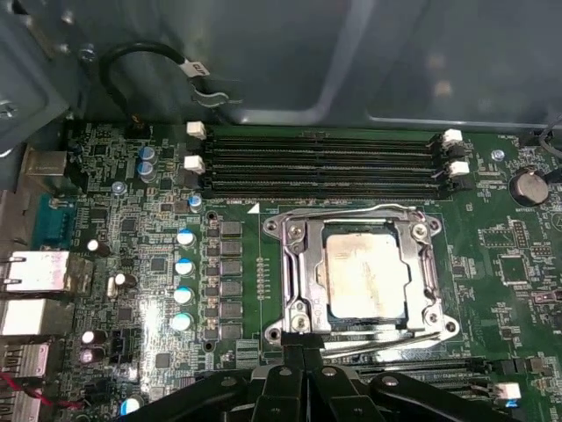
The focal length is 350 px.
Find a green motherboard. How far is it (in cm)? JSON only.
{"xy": [496, 246], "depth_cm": 20.4}
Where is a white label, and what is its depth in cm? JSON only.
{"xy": [194, 69], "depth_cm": 16.7}
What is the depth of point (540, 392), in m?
0.18
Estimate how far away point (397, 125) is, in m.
0.22
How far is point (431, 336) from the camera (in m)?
0.18
